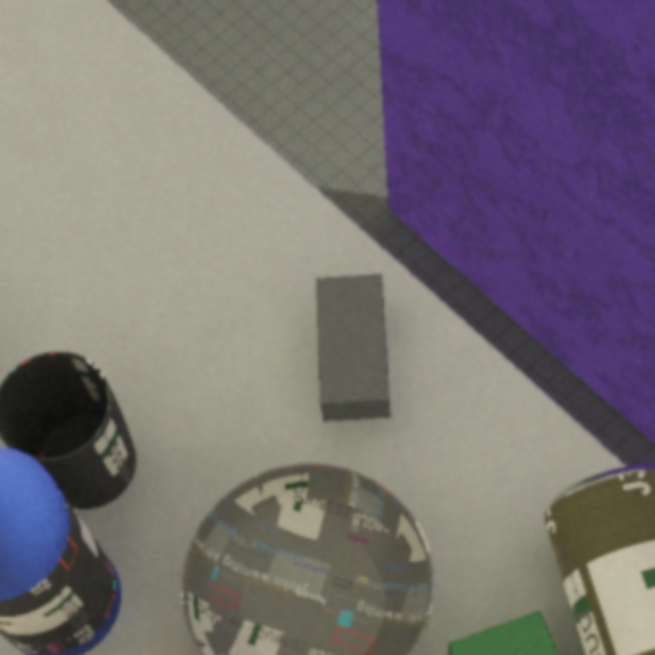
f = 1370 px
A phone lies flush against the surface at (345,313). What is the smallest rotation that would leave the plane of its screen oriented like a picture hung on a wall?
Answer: 90°
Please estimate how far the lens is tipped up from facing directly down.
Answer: 27°
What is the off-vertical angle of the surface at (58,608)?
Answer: 0°
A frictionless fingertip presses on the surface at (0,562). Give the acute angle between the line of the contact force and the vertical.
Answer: 64°
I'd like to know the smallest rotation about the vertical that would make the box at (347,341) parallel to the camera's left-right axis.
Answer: 88°
